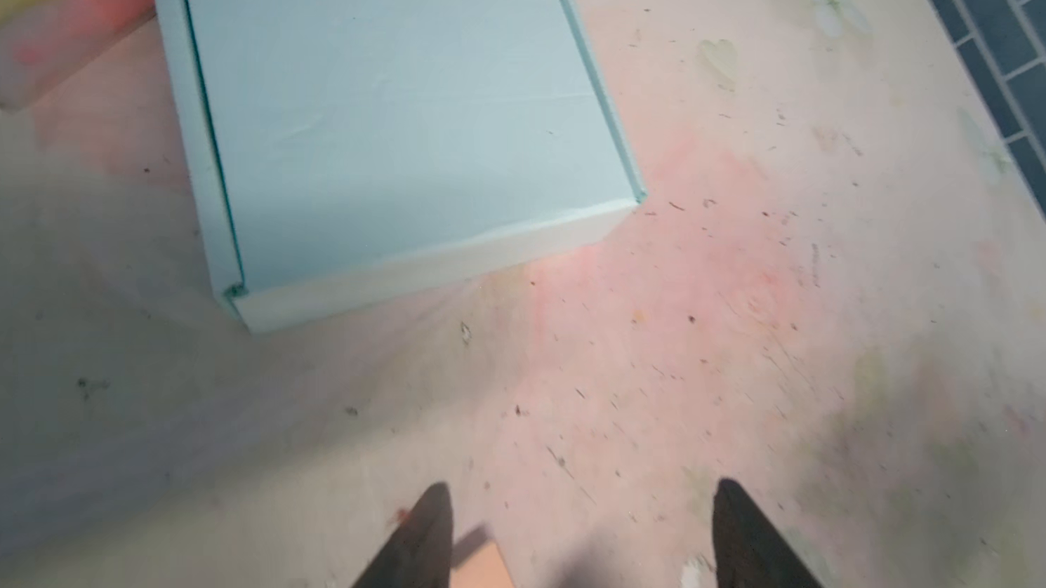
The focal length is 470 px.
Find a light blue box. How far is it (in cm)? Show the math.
Location: (407, 151)
Edges: (187, 156), (598, 73)
Apparent span = √((598 − 187)² + (156 − 73)²) = 419 px
Actual span ≈ 15.3 cm
Depth = focal length × actual span ÷ apparent span = 470 × 15.3 ÷ 419 = 17.2 cm
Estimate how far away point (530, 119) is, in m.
0.193
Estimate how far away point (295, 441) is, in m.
0.160
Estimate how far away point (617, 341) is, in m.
0.225
